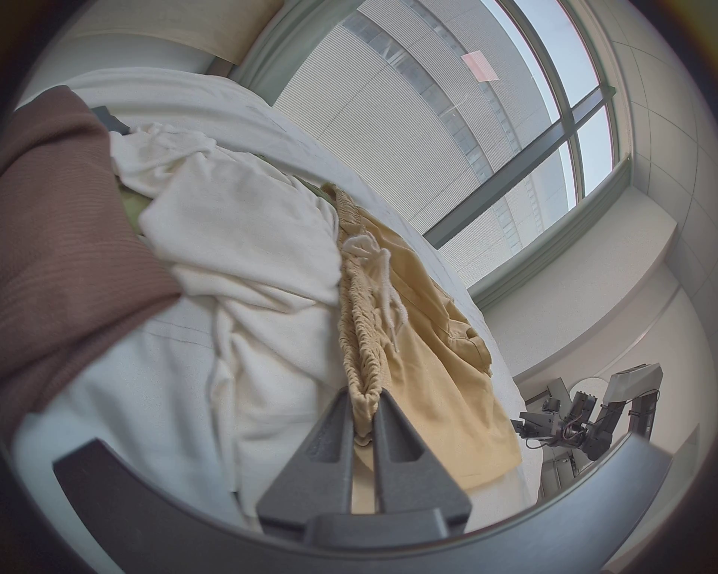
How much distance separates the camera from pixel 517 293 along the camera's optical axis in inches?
65.16

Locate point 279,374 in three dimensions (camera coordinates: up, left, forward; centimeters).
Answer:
(-4.0, 3.7, 8.1)

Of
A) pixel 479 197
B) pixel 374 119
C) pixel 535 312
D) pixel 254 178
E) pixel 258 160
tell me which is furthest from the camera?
pixel 535 312

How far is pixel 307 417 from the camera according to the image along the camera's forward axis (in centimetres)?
8.2

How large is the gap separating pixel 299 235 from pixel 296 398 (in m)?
0.100

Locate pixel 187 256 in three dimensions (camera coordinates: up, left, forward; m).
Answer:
(0.015, 0.083, 0.074)

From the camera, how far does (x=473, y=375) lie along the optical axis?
26.4 centimetres

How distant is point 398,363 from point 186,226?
0.168 metres

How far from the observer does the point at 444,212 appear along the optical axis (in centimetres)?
134.1

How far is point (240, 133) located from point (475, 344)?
0.546 metres

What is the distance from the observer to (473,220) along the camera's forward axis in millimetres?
1236

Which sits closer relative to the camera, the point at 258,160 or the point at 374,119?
the point at 258,160

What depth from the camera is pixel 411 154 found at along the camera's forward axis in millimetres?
1027

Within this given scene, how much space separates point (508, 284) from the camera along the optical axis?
160.8 cm

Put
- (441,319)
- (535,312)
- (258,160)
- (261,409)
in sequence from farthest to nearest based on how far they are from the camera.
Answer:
(535,312) → (441,319) → (258,160) → (261,409)

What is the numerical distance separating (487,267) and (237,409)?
202.1 cm

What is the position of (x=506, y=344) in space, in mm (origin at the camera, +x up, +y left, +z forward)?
(-552, -1437, 1555)

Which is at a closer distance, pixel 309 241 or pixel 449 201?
pixel 309 241

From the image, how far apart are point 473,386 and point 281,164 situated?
0.479 m

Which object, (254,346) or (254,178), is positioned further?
(254,178)

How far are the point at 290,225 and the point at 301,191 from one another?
0.315ft

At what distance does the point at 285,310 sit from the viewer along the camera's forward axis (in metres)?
0.097

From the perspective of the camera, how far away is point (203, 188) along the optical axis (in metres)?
0.096
